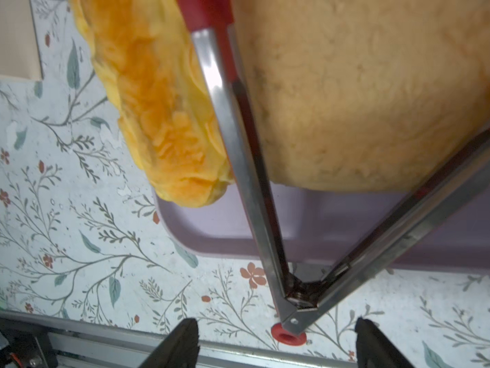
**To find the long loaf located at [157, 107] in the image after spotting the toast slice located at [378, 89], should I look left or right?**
left

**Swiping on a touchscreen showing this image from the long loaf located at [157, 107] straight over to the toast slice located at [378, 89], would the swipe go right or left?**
right

